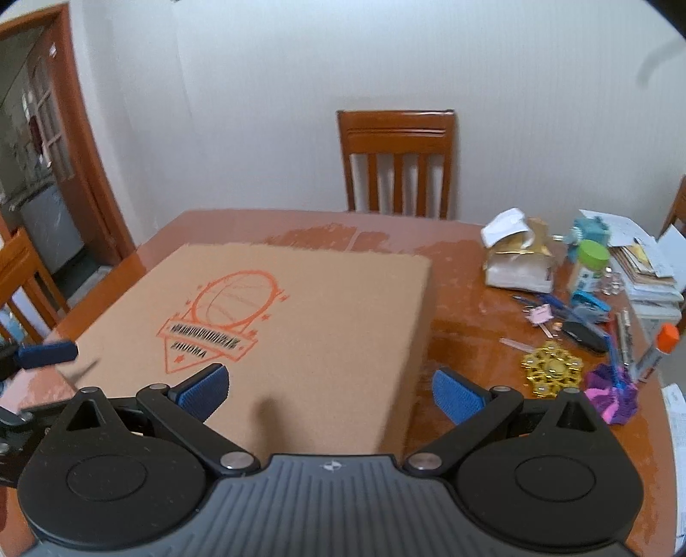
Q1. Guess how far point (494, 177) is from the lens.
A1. 37.2 inches

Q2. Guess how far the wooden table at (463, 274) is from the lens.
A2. 16.9 inches

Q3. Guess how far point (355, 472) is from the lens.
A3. 2.1 inches

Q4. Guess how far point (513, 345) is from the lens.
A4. 12.7 inches

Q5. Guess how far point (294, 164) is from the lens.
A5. 47.3 inches

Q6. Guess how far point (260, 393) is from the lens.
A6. 6.9 inches

